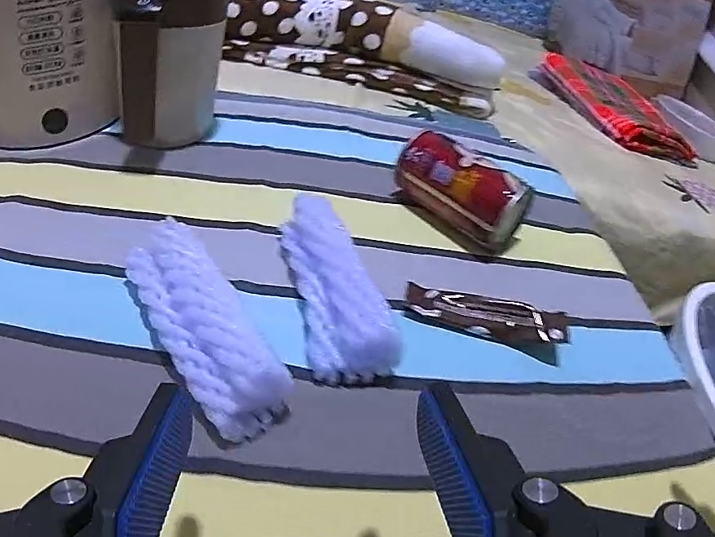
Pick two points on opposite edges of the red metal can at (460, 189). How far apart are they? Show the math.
True size ≈ 4.9 cm
Opposite edges: (442, 220), (480, 155)
Size in the image = sqrt((480 - 442)^2 + (220 - 155)^2) = 75 px
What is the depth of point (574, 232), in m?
0.354
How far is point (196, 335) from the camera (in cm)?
19.7
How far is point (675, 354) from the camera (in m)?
0.273
